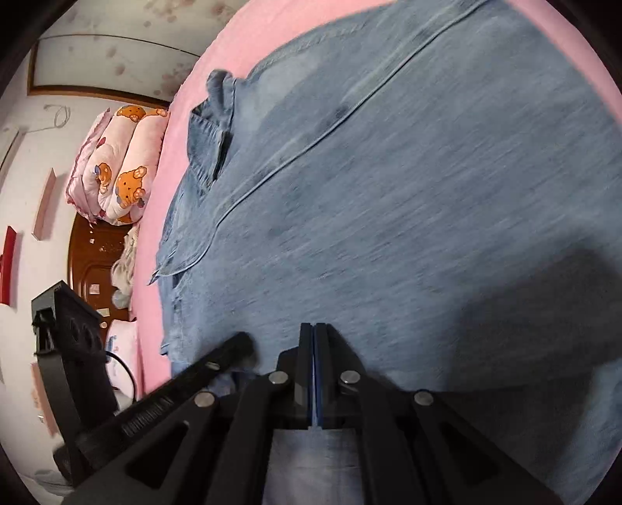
Find the distance between point (292, 390) and the camera.
1) 3.5 cm 2) 1.6 cm 3) 7.8 cm 4) 0.7 cm
3

need distance the pink bear-print quilt at (120, 167) to point (453, 141)
1) 141.2 cm 2) 242.2 cm
1

How far is point (133, 232) from where the picture was taken?
1) 72.4 cm 2) 107.3 cm
2

Out of point (453, 141) and the pink bear-print quilt at (120, 167), which one is the farther away?
1) point (453, 141) 2) the pink bear-print quilt at (120, 167)
2

Nearer to camera: point (488, 358), or point (364, 163)?
1) point (364, 163) 2) point (488, 358)
2

